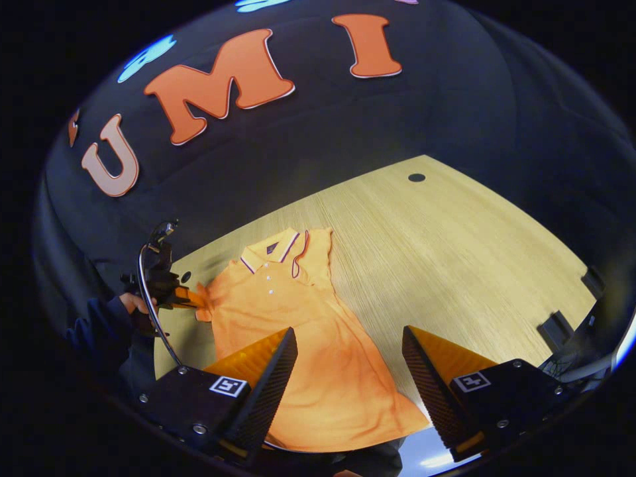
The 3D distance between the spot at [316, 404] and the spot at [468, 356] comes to 271 mm.
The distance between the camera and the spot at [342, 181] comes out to 680 mm.
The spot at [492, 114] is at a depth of 446 mm.
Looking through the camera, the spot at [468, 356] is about 76 mm away.
